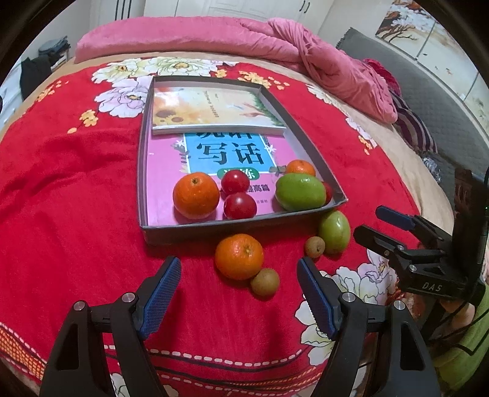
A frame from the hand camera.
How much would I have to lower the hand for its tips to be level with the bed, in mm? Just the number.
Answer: 36
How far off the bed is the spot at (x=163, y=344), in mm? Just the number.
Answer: 0
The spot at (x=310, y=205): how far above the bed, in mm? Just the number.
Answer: 33
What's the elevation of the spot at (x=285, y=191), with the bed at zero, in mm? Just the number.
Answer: 28
